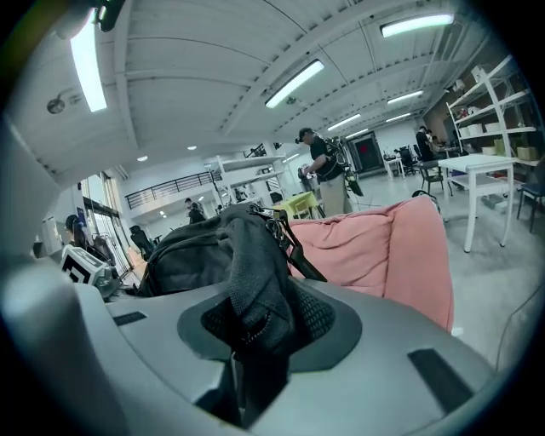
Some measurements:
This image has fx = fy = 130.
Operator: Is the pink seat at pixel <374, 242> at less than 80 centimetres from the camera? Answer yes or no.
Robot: Yes.
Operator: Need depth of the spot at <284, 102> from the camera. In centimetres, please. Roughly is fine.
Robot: 248 centimetres.
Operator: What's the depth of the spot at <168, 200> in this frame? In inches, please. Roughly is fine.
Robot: 259 inches.
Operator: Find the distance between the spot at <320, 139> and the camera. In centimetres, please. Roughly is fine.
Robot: 144 centimetres.
